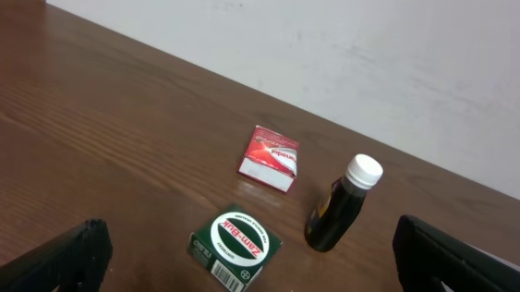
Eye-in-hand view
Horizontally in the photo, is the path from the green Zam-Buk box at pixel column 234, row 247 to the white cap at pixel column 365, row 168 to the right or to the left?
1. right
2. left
1
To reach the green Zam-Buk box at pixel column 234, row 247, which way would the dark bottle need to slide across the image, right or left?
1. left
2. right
1
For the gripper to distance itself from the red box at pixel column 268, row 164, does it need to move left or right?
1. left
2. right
1
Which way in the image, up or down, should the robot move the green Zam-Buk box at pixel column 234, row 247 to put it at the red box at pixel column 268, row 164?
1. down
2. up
2
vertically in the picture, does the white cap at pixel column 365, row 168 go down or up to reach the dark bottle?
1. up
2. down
2
